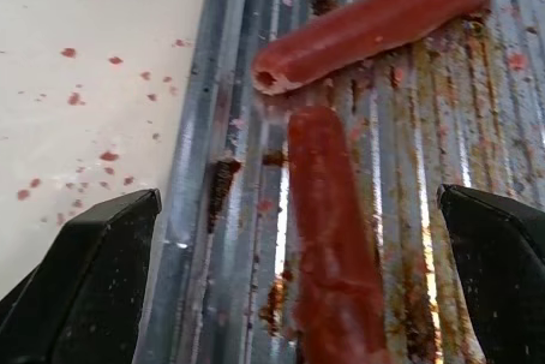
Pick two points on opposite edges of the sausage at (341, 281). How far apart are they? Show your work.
Real size ≈ 1.8 cm
Endpoints: (299, 289), (380, 275)
Size in pixels = √((380 − 299)² + (289 − 275)²) = 82 px
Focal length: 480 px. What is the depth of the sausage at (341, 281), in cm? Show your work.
Distance from the camera = focal length × real size ÷ size in pixels = 480 × 1.8 ÷ 82 = 10.5 cm
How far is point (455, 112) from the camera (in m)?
0.143
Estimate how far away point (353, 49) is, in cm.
13.9
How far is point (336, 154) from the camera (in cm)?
12.1
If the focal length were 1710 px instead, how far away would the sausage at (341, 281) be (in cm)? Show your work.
Distance from the camera = focal length × real size ÷ size in pixels = 1710 × 1.8 ÷ 82 = 37.5 cm
